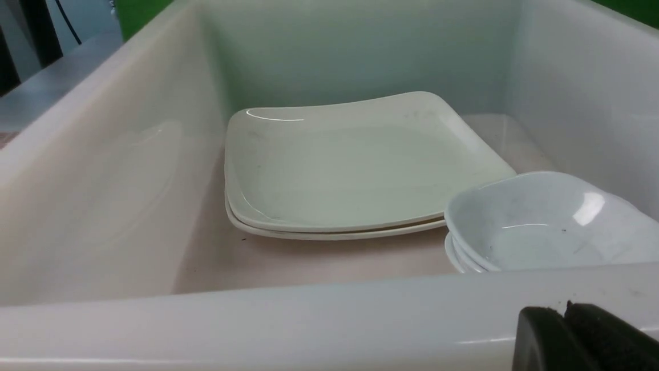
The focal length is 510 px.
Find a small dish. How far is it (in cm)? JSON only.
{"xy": [533, 221], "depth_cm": 36.6}
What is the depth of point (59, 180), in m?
0.240
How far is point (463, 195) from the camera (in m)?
0.362
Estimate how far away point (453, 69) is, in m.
0.569
